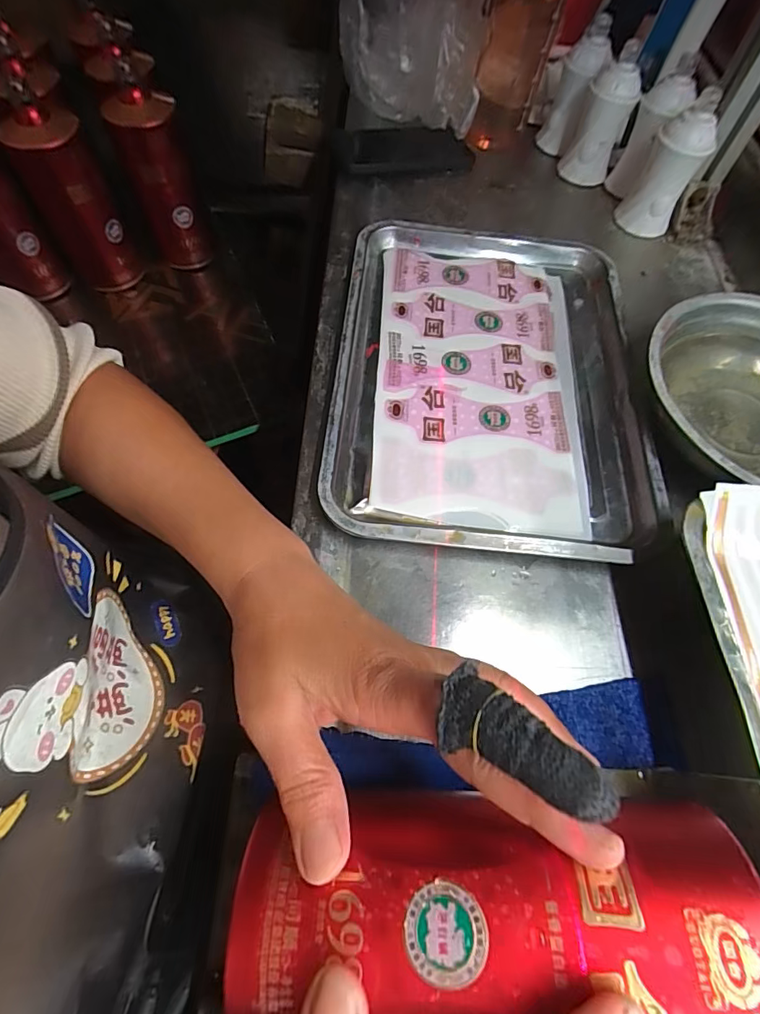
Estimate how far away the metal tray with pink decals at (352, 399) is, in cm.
40.1
